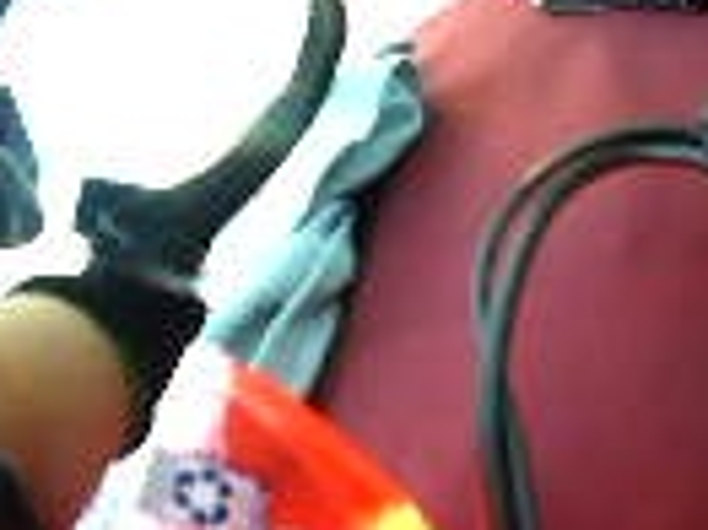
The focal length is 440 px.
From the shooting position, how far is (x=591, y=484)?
0.076m

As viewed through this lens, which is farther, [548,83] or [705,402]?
[548,83]

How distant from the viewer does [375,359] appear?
0.163 meters

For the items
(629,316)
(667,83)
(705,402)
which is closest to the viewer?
(705,402)

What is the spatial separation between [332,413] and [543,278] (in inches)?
3.85

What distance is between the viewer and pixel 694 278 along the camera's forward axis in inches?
3.25

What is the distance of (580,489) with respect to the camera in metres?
0.077

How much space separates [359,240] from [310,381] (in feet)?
0.262

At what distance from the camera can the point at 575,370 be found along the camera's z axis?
9.5 centimetres

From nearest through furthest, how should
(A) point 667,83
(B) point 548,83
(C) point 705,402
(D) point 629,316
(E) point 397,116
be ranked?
(C) point 705,402 < (D) point 629,316 < (A) point 667,83 < (B) point 548,83 < (E) point 397,116

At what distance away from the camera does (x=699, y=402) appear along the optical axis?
0.221ft

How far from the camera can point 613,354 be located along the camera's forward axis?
89 mm

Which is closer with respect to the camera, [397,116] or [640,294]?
[640,294]

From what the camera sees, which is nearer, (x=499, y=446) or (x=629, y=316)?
(x=499, y=446)

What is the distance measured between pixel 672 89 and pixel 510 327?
0.370 ft

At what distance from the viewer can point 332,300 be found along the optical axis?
0.660ft

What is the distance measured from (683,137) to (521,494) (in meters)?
0.080

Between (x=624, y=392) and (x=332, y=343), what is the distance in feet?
0.436

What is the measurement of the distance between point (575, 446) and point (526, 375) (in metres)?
0.024

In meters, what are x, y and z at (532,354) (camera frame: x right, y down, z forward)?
(0.046, 0.022, 0.107)

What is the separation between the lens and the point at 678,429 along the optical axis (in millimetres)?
68

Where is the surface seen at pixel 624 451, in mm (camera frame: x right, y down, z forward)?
(56, 36, 74)

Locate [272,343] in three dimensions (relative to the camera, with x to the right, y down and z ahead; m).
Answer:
(-0.031, 0.029, 0.169)
